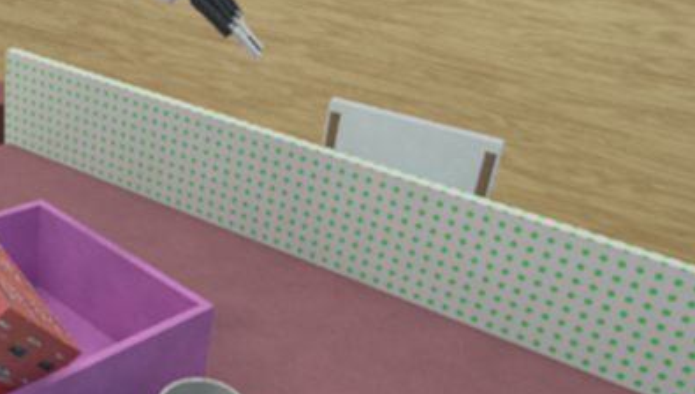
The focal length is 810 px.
Which is further into the scene, the spot at pixel (x=150, y=291) or the spot at pixel (x=34, y=296)?
A) the spot at pixel (x=150, y=291)
B) the spot at pixel (x=34, y=296)
Answer:
A)
Which is more close to camera, the spot at pixel (x=108, y=277) or the spot at pixel (x=335, y=201)?
A) the spot at pixel (x=108, y=277)
B) the spot at pixel (x=335, y=201)
Answer:
A)
Which is farther from the spot the photo was taken from, the spot at pixel (x=16, y=298) or the spot at pixel (x=322, y=282)?
A) the spot at pixel (x=16, y=298)
B) the spot at pixel (x=322, y=282)
Answer:
B)
How far away from the viewer does the spot at pixel (x=574, y=331) sit?
A) 72 in
B) 25 in
C) 42 in
D) 15 in
Answer:
C)
